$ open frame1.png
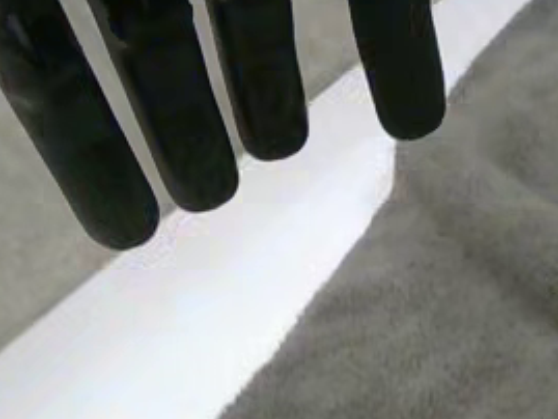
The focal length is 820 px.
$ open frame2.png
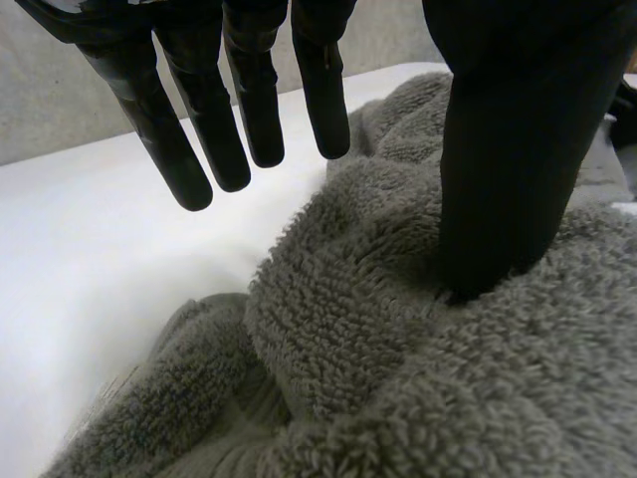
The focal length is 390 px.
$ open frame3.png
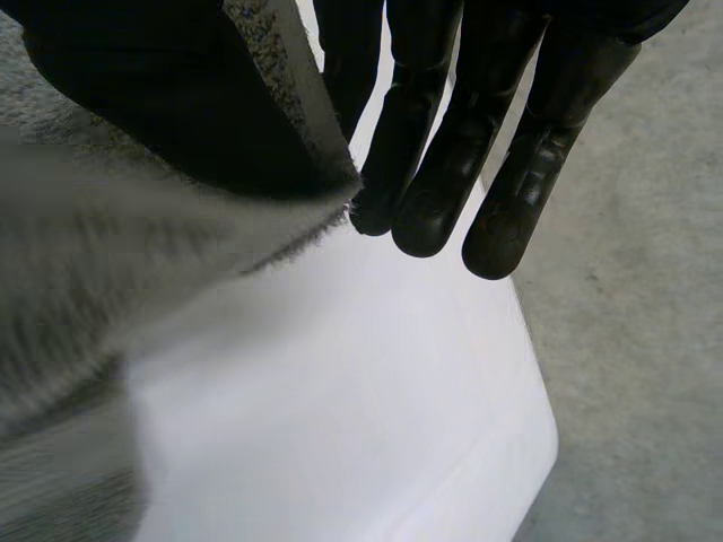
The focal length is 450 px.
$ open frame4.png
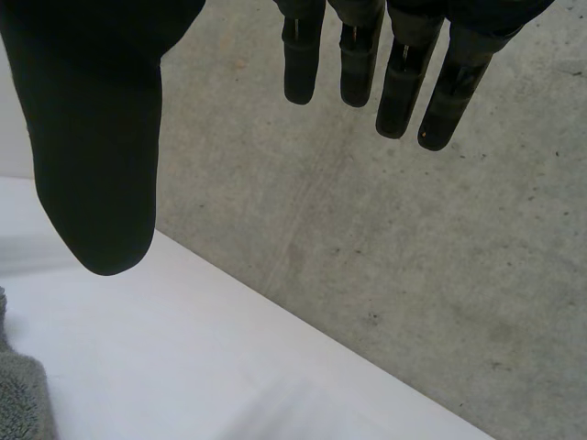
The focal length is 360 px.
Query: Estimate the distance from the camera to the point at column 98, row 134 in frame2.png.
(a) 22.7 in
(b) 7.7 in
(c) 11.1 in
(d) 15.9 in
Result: a
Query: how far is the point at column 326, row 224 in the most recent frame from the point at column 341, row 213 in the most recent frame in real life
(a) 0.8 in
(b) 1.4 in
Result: b
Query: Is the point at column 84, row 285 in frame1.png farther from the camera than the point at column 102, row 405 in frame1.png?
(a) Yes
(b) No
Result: a
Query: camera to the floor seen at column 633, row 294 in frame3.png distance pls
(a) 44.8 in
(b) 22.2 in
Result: b
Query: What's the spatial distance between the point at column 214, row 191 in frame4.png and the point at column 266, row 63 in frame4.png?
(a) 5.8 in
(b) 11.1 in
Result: b
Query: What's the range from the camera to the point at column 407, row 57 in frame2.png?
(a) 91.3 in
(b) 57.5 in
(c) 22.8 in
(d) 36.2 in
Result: d
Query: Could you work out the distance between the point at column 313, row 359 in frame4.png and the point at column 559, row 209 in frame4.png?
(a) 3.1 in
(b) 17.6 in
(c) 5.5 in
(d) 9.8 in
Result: b
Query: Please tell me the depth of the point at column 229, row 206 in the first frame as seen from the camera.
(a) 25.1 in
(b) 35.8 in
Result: a
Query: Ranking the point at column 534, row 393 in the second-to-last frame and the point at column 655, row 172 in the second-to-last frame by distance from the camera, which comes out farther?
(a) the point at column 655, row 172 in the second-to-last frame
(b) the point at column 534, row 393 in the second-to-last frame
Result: b
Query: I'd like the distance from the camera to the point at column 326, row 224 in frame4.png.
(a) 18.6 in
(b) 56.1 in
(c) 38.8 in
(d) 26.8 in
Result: d
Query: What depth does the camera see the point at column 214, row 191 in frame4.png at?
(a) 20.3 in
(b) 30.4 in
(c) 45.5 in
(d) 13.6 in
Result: b
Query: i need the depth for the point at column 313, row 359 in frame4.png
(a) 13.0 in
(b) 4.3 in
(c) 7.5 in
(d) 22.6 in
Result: d
